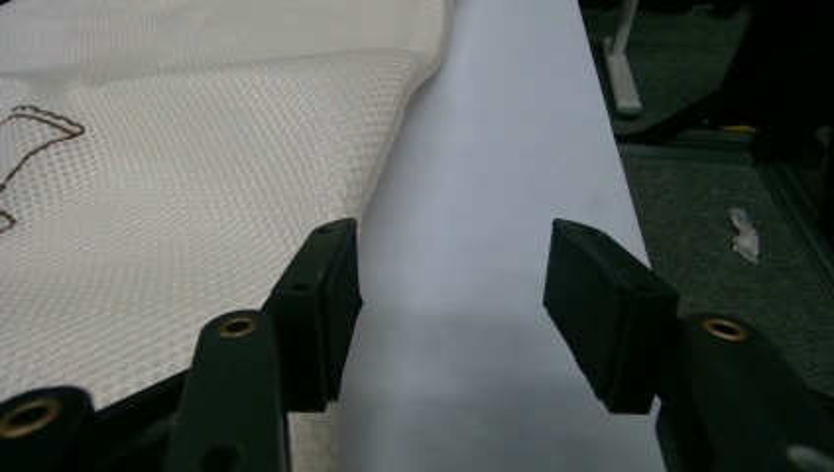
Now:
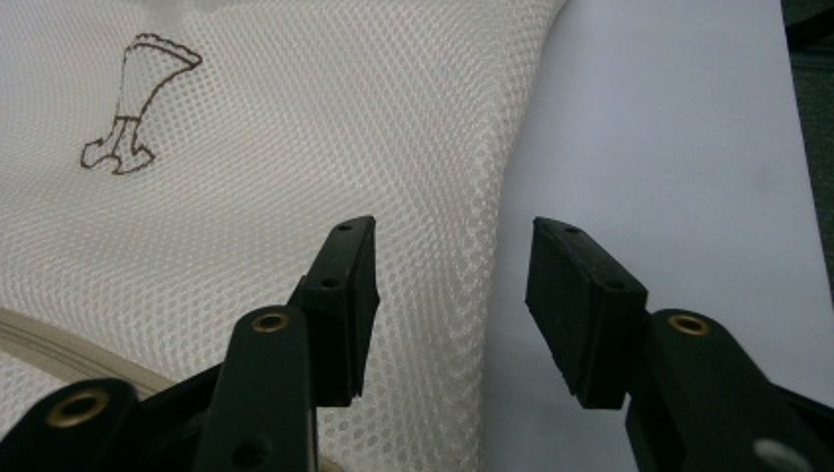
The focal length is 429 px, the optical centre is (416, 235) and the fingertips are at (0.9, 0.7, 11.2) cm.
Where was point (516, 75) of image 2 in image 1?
[372, 121]
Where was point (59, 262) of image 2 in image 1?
out of view
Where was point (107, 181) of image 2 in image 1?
out of view
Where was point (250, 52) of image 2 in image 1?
[135, 121]
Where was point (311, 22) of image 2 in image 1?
[195, 92]
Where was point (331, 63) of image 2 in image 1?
[212, 127]
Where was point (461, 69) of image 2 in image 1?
[324, 120]
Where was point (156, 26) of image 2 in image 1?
[37, 100]
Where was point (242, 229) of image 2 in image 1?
[109, 282]
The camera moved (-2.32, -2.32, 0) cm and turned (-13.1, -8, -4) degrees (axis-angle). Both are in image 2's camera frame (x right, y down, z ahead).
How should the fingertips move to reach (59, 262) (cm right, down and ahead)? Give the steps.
In image 1: out of view, so can't triangulate
Depth ≈ 17.1 cm
Right of the camera ≈ -14.4 cm
Down from the camera ≈ 1.1 cm
Offset = (right, down, depth) − fingertips = (-14.4, 1.1, 17.1) − (0.9, 0.7, 11.2) = (-15.3, 0.4, 5.9) cm
Would closing now pinch that exact spot? no
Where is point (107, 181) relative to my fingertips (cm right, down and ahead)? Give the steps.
In image 1: out of view, so can't triangulate
Depth ≈ 19.6 cm
Right of the camera ≈ -14.3 cm
Down from the camera ≈ -2.5 cm
Offset = (right, down, depth) − fingertips = (-14.3, -2.5, 19.6) − (0.9, 0.7, 11.2) = (-15.2, -3.2, 8.4) cm
Would closing now pinch that exact spot? no
